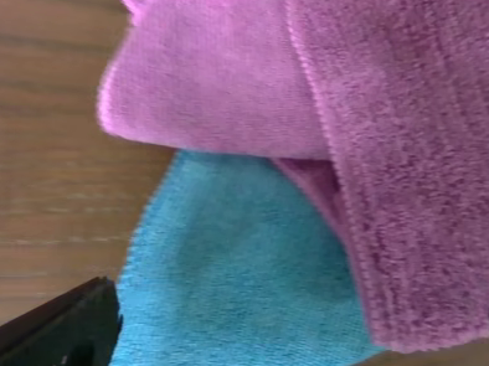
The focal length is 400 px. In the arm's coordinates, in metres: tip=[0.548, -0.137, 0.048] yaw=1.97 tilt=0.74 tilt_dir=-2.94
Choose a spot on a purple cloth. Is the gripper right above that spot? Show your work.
Purple cloth: at (438, 66)
Where the gripper would land: (280, 308)
Gap right in the picture ≈ 0.047 m
Gap up in the picture ≈ 0.076 m
Picture right, in the arm's axes = (cos(yaw), sin(yaw)) = (cos(1.97), sin(1.97)) = (-0.389, 0.921)
Picture up, in the arm's axes = (-sin(yaw), cos(yaw)) = (-0.921, -0.389)
Move = gap right × picture right + gap up × picture up = 0.047 × (-0.389, 0.921) + 0.076 × (-0.921, -0.389) = (-0.088, 0.014) m
New position = tip + move = (0.548, -0.137) + (-0.088, 0.014) = (0.460, -0.123) m
Length of the move = √((-0.088)² + 0.014²) = 0.089 m
Lined up (within 0.02 m)? 0.089 ≥ 0.02, so no
